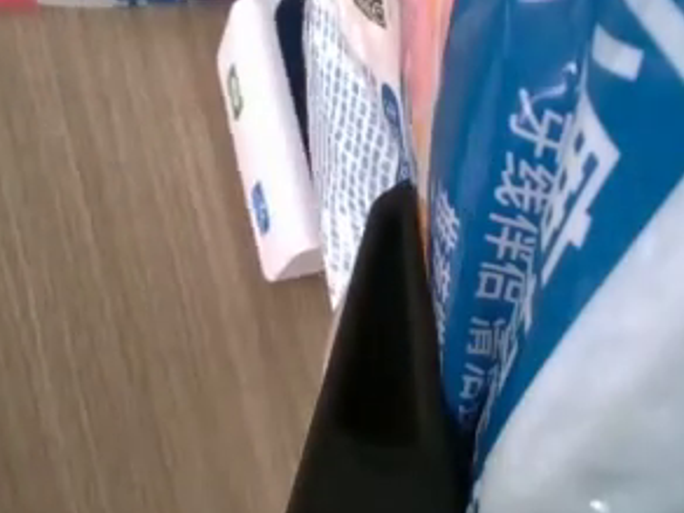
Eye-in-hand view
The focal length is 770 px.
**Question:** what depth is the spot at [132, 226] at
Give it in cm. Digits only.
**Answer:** 27.1

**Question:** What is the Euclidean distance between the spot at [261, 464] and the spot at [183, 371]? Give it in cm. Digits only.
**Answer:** 4.2

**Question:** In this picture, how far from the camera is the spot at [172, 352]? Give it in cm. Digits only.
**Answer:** 26.5

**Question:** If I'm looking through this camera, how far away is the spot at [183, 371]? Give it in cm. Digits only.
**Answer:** 26.5

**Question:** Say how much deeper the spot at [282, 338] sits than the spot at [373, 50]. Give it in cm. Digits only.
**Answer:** 14.3

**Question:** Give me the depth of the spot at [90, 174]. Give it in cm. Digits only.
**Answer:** 27.2

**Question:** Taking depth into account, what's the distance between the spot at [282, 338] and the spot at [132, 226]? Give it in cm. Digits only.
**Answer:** 6.6

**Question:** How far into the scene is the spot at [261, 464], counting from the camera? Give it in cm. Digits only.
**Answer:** 26.4

